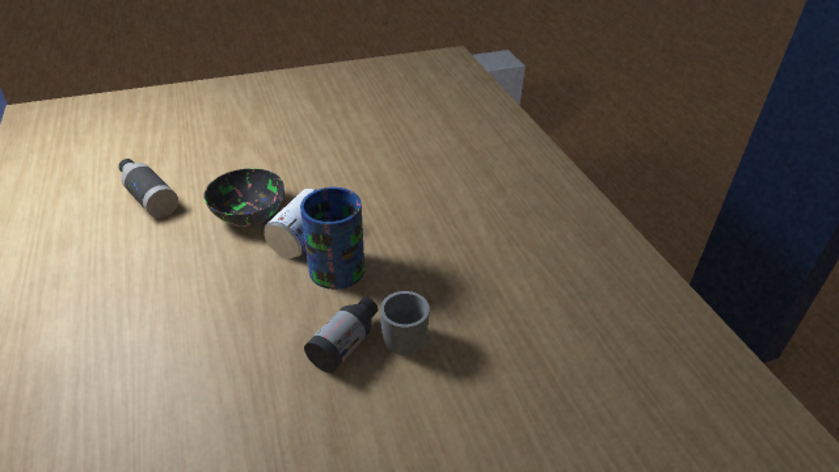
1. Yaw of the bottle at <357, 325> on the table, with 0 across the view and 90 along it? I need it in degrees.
58 degrees.
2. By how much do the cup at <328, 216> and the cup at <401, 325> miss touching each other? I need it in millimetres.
105 mm.
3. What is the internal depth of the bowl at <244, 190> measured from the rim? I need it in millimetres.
52 mm.
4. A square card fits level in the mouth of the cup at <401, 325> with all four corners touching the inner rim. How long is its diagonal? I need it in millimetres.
58 mm.
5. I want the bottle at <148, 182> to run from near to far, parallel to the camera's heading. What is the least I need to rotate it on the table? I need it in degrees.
43 degrees.
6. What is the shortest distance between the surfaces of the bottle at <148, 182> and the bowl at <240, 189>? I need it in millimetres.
59 mm.
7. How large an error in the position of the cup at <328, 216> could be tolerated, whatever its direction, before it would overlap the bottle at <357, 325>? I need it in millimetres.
62 mm.
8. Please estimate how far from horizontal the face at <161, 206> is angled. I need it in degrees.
90 degrees.
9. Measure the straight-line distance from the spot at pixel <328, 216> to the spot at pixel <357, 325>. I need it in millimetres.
212 mm.
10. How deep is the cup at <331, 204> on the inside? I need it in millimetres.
129 mm.
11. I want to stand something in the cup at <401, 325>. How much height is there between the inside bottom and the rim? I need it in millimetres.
60 mm.
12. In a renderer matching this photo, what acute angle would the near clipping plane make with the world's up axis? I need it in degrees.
40 degrees.
